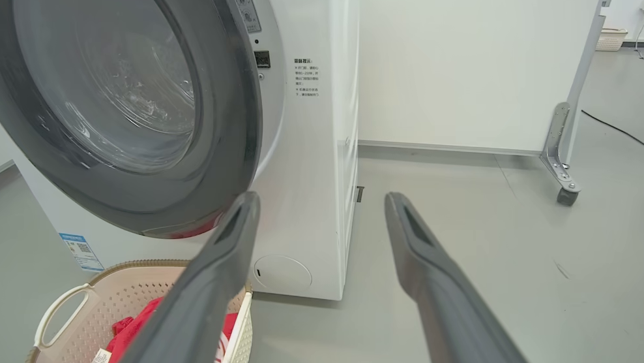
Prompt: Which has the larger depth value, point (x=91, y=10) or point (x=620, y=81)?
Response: point (x=620, y=81)

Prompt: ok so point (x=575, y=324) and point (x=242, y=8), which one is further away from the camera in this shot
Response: point (x=575, y=324)

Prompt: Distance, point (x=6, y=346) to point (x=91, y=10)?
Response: 64.0 cm

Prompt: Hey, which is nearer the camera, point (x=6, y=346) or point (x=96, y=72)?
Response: point (x=96, y=72)

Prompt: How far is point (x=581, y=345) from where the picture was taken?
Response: 53.9 cm

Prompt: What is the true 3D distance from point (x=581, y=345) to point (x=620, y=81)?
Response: 190.4 cm

